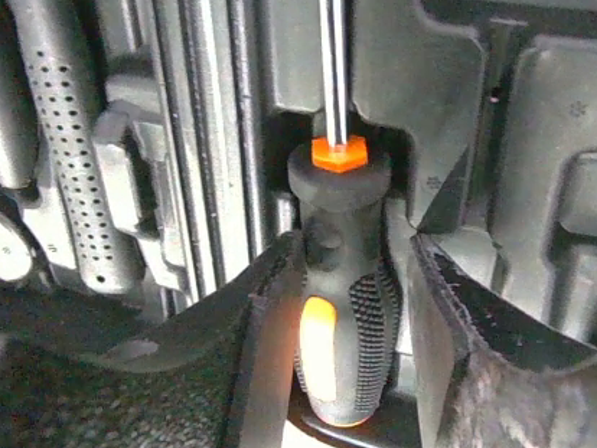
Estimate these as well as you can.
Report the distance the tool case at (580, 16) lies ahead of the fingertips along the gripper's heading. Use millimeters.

17 mm

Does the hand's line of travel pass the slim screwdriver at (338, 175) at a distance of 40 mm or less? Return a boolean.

true

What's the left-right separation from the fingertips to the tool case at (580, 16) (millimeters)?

right 47 mm

